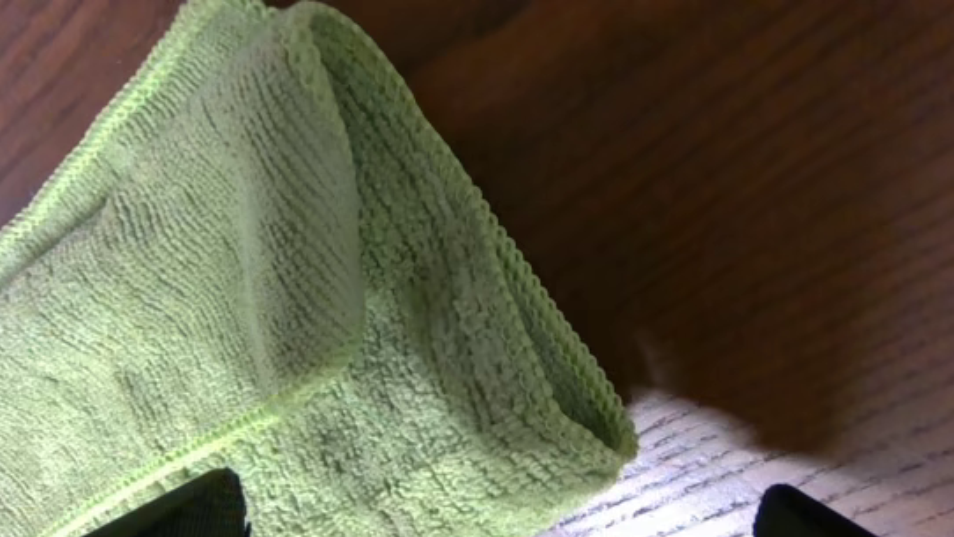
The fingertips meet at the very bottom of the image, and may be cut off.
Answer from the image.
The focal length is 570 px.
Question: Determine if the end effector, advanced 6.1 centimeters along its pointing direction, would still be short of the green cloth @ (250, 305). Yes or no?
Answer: no

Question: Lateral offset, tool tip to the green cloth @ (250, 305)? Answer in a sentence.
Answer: The arm's lateral step to align the jaws with the green cloth @ (250, 305) is 0.049 meters left.

